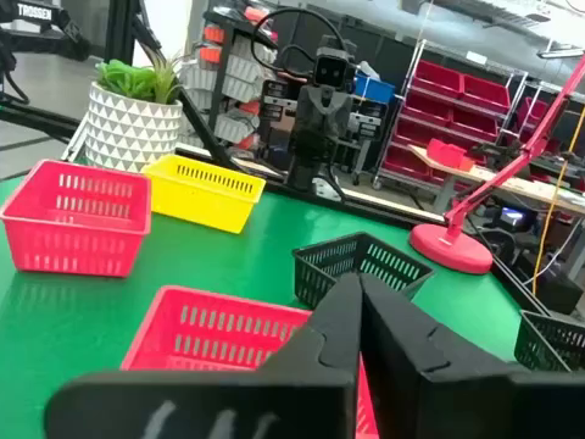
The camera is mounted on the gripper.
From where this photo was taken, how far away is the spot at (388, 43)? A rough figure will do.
about 149 in
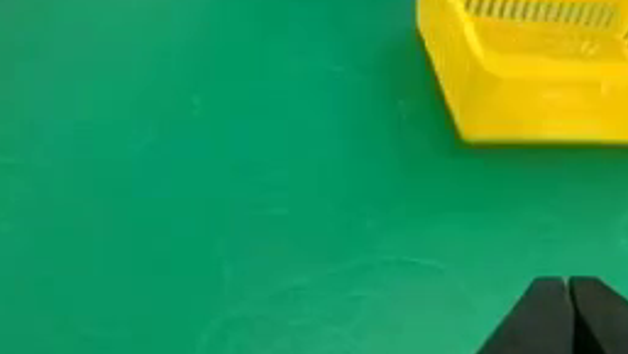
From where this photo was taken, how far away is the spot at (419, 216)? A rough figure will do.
about 13 in
